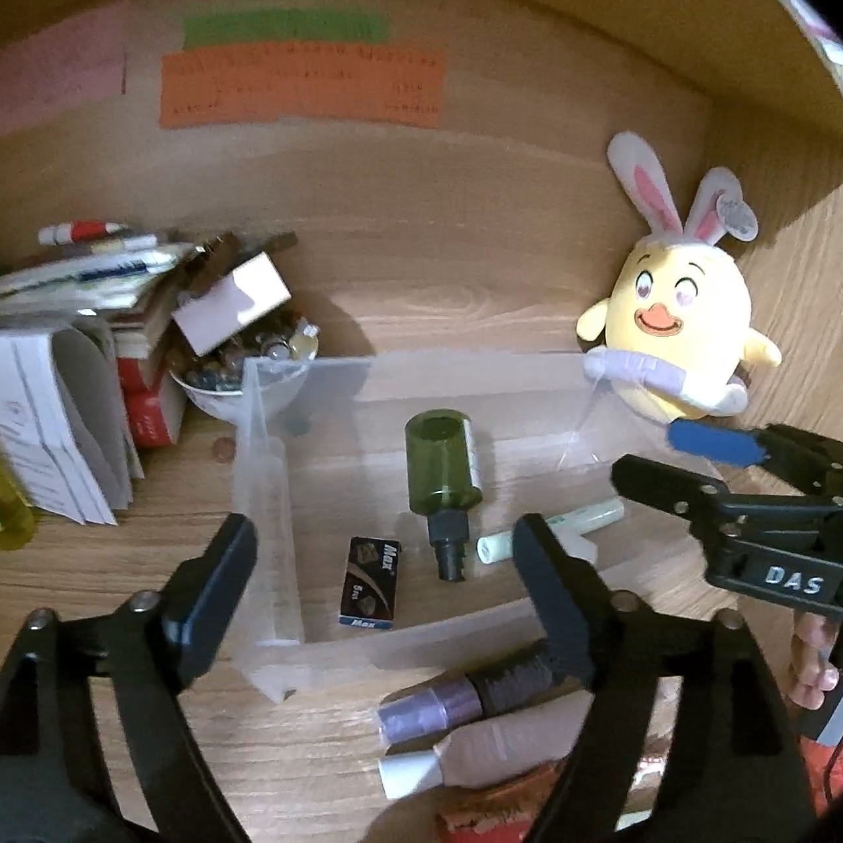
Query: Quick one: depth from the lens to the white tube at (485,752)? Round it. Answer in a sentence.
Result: The white tube at (485,752) sits 12 cm from the camera.
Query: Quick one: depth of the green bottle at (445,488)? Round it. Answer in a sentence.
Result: The green bottle at (445,488) sits 20 cm from the camera.
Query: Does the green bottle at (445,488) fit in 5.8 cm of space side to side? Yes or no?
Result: yes
